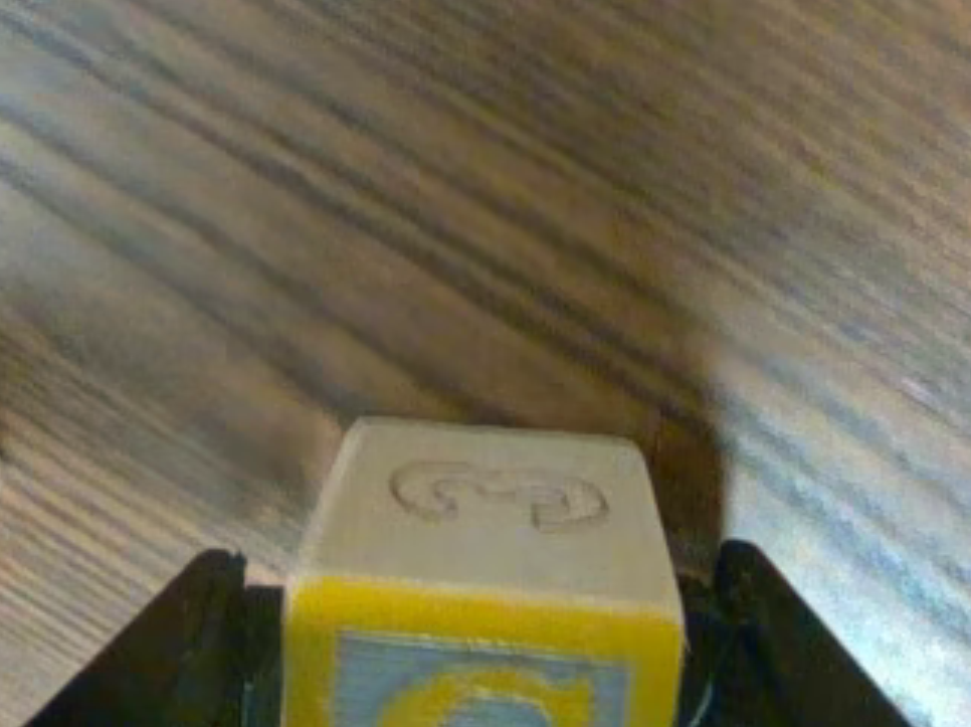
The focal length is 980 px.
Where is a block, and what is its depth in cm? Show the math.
Position in the image: (483, 592)
Opposite edges: (287, 606), (680, 606)
Size in pixels = 680 - 287 = 393 px
True size ~ 3.0 cm
Depth = focal length * true size / size in pixels = 980 * 3.0 / 393 = 7.5 cm
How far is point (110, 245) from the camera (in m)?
0.10
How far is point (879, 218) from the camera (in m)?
0.09
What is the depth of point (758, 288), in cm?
9.4
